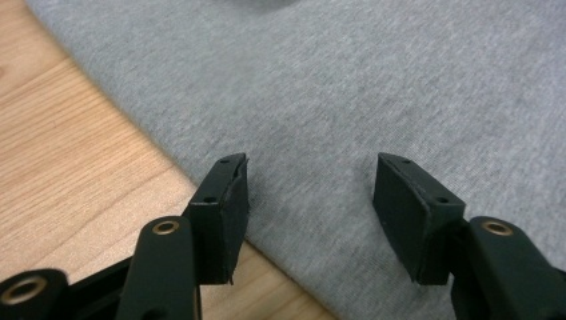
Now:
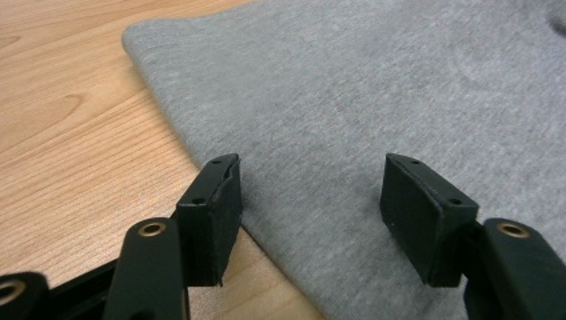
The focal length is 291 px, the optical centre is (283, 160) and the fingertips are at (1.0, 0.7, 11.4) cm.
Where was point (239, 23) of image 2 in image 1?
out of view
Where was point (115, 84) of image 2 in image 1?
[37, 55]
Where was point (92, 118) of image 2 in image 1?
[14, 89]
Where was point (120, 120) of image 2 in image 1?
[43, 89]
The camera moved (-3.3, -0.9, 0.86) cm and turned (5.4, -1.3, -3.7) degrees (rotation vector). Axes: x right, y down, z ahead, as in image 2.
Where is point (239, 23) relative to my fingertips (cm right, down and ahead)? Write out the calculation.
In image 1: out of view, so can't triangulate
Depth ≈ 15.2 cm
Right of the camera = (x − centre x) × depth / focal length = (239 − 283) × 15.2 / 291 = -2.3 cm
Down from the camera = (y − centre y) × depth / focal length = (23 − 160) × 15.2 / 291 = -7.2 cm
From the fingertips = (right, down, depth) − fingertips = (-2.3, -7.2, 15.2) − (1.0, 0.7, 11.4) = (-3.3, -7.9, 3.8) cm
Would closing now pinch that exact spot? no
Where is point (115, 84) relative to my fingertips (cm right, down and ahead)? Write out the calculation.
In image 1: (37, 55)
Lens distortion: small
Without the rotation = (37, 55) rotated by (-5.4, 1.3, 3.7) degrees = (61, 72)
Shift in x = 61 − 115 = -54 px
Pixels from centre = 61 − 283 = -222 px
Depth = (focal length × move right − pixels from centre × move ahead) / shift = (291 × (-3.3) − (-222) × 0.86) / (-54) = (-960.3 − (-190.92)) / (-54) = -769.38 / (-54) = 14.2 cm
Right of the camera = (x − centre x) × depth / focal length = (115 − 283) × 14.2 / 291 = -8.2 cm
Down from the camera = (y − centre y) × depth / focal length = (84 − 160) × 14.2 / 291 = -3.7 cm
From the fingertips = (right, down, depth) − fingertips = (-8.2, -3.7, 14.2) − (1.0, 0.7, 11.4) = (-9.2, -4.4, 2.8) cm
Would closing now pinch that exact spot? no
